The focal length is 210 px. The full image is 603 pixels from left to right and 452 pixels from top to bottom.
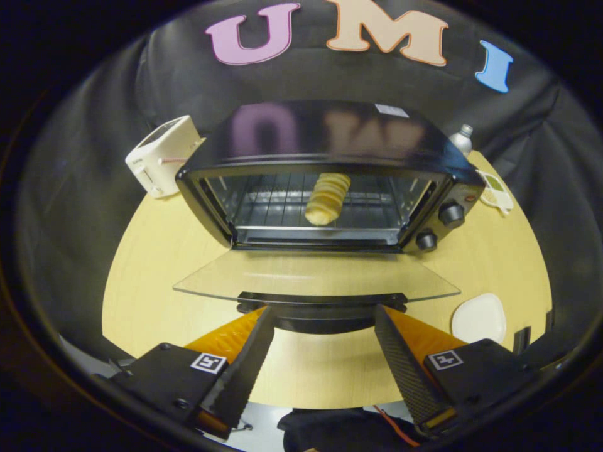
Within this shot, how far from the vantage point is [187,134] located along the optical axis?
0.465 meters

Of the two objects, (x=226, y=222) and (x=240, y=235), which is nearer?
(x=226, y=222)

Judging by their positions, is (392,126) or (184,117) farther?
(184,117)

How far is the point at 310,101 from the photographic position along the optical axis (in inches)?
11.18

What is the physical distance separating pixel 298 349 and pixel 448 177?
0.302 m

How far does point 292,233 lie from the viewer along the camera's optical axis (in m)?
0.314

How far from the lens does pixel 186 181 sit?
0.193 meters

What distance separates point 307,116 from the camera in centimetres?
24.0

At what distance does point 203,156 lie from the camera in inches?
7.62

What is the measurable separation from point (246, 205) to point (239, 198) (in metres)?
0.028

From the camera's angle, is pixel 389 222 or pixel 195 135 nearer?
pixel 389 222

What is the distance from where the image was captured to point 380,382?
183 millimetres

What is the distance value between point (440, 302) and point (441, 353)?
275mm

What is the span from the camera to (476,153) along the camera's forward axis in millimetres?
550

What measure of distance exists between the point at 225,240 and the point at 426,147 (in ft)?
1.014

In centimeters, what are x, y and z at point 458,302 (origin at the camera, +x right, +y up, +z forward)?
(26.4, -15.1, 25.2)

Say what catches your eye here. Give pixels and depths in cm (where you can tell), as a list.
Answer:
- packet [495, 191]: 38.9 cm
- white plate [479, 318]: 21.8 cm
- white toaster [160, 156]
- black toaster oven [322, 144]: 19.1 cm
- small bottle [461, 139]: 31.4 cm
- pale ridged bread roll [327, 198]: 27.1 cm

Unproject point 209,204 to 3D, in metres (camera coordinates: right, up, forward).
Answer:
(-0.114, 0.031, 0.236)
